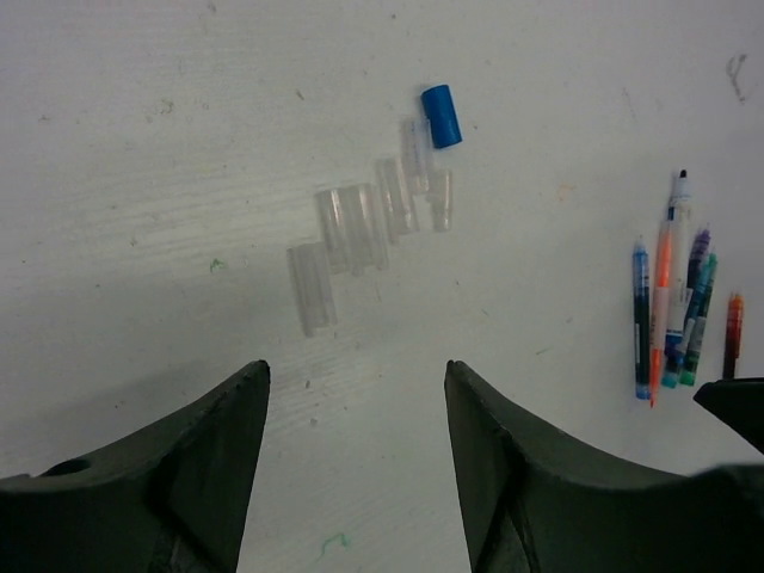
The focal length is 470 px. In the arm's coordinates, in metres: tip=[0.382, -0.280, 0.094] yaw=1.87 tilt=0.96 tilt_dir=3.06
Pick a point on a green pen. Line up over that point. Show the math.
Green pen: at (696, 340)
Where the gripper would land: (289, 345)
Gap right in the image ≈ 0.344 m
Gap up in the image ≈ -0.012 m
Image right, in the arm's axes = (cos(yaw), sin(yaw)) = (cos(1.87), sin(1.87)) = (-0.295, 0.956)
Image up, in the arm's axes = (-sin(yaw), cos(yaw)) = (-0.956, -0.295)
Move = gap right * image right + gap up * image up = 0.344 * (-0.295, 0.956) + (-0.012) * (-0.956, -0.295) = (-0.090, 0.332) m
Goal = tip + move = (0.382, -0.280) + (-0.090, 0.332) = (0.292, 0.052) m
Length of the move = sqrt((-0.090)^2 + 0.332^2) = 0.344 m
Lined up to begin with (within 0.02 m)? 0.344 >= 0.02, so no
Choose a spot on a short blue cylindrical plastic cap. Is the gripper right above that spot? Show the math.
Short blue cylindrical plastic cap: at (436, 98)
Where the gripper would land: (289, 345)
Gap right in the image ≈ 0.074 m
Gap up in the image ≈ 0.127 m
Image right, in the arm's axes = (cos(yaw), sin(yaw)) = (cos(1.87), sin(1.87)) = (-0.295, 0.956)
Image up, in the arm's axes = (-sin(yaw), cos(yaw)) = (-0.956, -0.295)
Move = gap right * image right + gap up * image up = 0.074 * (-0.295, 0.956) + 0.127 * (-0.956, -0.295) = (-0.143, 0.033) m
Goal = tip + move = (0.382, -0.280) + (-0.143, 0.033) = (0.239, -0.247) m
Length of the move = sqrt((-0.143)^2 + 0.033^2) = 0.147 m
Lined up (within 0.02 m)? 0.147 >= 0.02, so no
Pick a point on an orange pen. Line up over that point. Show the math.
Orange pen: at (661, 295)
Where the gripper would land: (289, 345)
Gap right in the image ≈ 0.294 m
Gap up in the image ≈ 0.026 m
Image right, in the arm's axes = (cos(yaw), sin(yaw)) = (cos(1.87), sin(1.87)) = (-0.295, 0.956)
Image up, in the arm's axes = (-sin(yaw), cos(yaw)) = (-0.956, -0.295)
Move = gap right * image right + gap up * image up = 0.294 * (-0.295, 0.956) + 0.026 * (-0.956, -0.295) = (-0.112, 0.273) m
Goal = tip + move = (0.382, -0.280) + (-0.112, 0.273) = (0.270, -0.007) m
Length of the move = sqrt((-0.112)^2 + 0.273^2) = 0.295 m
Lined up to begin with (within 0.02 m)? 0.295 >= 0.02, so no
